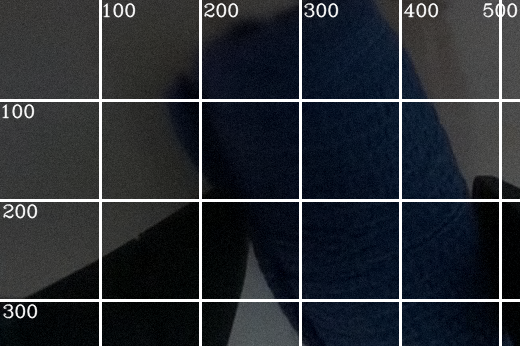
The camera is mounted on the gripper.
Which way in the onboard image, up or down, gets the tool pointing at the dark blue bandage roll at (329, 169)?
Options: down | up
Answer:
up
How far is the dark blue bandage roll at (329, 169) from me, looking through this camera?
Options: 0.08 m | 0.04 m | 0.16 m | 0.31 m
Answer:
0.08 m
